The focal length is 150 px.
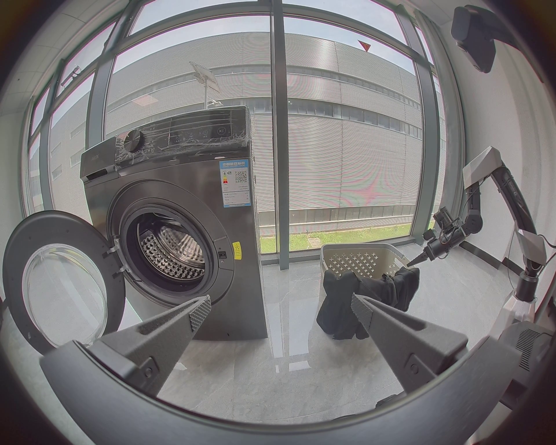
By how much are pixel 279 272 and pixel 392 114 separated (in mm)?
1549

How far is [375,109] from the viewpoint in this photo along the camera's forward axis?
855 millimetres

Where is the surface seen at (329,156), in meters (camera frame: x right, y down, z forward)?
(0.355, -0.454, 0.959)

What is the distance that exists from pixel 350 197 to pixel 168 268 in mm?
1207

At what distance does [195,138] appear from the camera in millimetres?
282

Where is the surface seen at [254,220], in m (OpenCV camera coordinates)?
(-0.059, -0.005, 0.375)

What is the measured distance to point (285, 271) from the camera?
104.5 cm

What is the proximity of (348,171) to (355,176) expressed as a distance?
0.076m

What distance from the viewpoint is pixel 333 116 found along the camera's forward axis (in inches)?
33.91

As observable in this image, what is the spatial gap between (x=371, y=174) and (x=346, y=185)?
247 millimetres

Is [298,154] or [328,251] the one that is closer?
[328,251]

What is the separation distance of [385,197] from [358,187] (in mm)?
321

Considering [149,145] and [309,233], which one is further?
[309,233]

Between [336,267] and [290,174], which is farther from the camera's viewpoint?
[290,174]

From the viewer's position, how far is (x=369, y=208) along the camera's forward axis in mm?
1140

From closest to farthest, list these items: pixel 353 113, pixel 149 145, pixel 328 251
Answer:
pixel 149 145 → pixel 328 251 → pixel 353 113

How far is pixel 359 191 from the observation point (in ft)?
3.532

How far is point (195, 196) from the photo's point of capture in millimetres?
336

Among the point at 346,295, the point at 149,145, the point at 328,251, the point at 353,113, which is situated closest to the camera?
the point at 149,145

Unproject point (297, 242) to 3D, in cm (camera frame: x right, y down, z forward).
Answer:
(15.5, 16.2, 116.5)

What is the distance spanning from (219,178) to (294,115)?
81.4 centimetres

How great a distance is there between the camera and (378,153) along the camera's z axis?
38.74 inches

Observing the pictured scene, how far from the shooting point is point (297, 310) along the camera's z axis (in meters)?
0.722
